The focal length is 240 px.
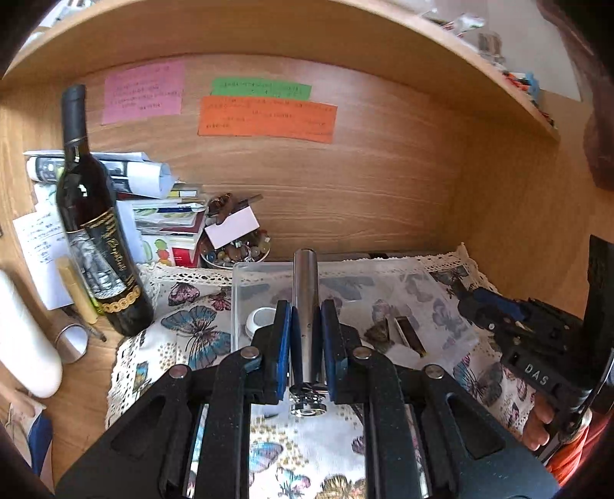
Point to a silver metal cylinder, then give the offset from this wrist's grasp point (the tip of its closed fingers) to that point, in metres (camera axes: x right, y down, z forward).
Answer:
(305, 291), offset (-0.001, -0.010, -0.001)

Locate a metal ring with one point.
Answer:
(73, 341)

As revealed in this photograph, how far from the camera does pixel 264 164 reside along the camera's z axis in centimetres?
34.6

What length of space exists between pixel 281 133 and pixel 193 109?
0.139 meters

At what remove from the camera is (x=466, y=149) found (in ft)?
1.293

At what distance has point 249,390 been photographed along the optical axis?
0.064m

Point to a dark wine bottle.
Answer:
(96,230)

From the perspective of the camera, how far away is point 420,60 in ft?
0.523

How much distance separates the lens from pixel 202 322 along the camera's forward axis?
0.258 metres

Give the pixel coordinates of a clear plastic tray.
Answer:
(245, 276)

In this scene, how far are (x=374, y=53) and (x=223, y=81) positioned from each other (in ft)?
0.677

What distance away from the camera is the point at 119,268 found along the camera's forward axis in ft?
0.624

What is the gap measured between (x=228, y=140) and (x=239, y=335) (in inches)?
10.67

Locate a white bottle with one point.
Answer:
(23,337)

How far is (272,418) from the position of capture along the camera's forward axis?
182mm

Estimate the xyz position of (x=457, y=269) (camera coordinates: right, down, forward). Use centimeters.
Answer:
(32.0, 4.6, 42.9)

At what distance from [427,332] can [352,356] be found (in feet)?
0.931

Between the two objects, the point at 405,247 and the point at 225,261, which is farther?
the point at 405,247

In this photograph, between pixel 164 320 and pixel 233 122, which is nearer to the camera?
pixel 164 320

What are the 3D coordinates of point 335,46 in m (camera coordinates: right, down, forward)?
(0.030, -0.217, 0.183)

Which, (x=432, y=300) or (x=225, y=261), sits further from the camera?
(x=432, y=300)

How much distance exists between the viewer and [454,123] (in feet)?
1.173
